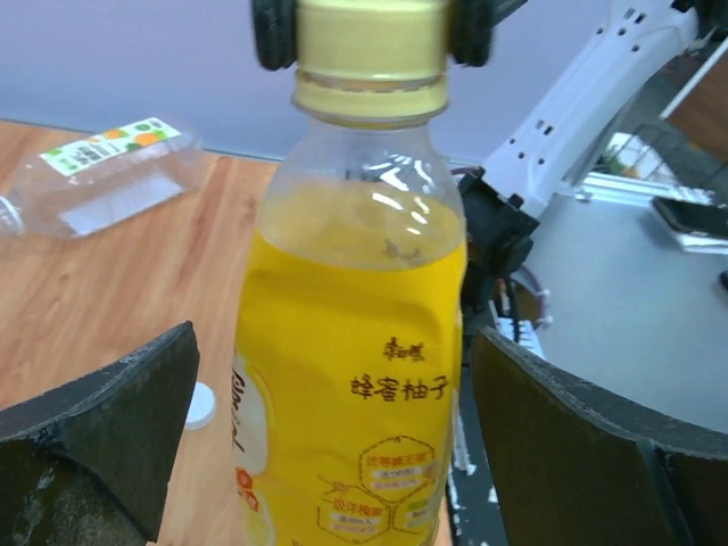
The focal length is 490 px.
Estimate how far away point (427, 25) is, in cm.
8.2
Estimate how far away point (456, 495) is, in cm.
40.2
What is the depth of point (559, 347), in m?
0.538
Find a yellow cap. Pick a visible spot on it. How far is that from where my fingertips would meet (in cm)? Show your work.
Where the fingertips would meet: pixel (334, 335), depth ≈ 14.9 cm
Yellow cap: pixel (371, 44), depth ≈ 8.2 cm
Ahead = object depth − fingertip depth = 8.2 − 14.9 = -6.7 cm
Right of the fingertips ≈ 0.7 cm
Down from the fingertips ≈ -5.6 cm
Distance = √(ahead² + right² + down²) = √((-6.7)² + 0.7² + (-5.6)²) = 8.8 cm
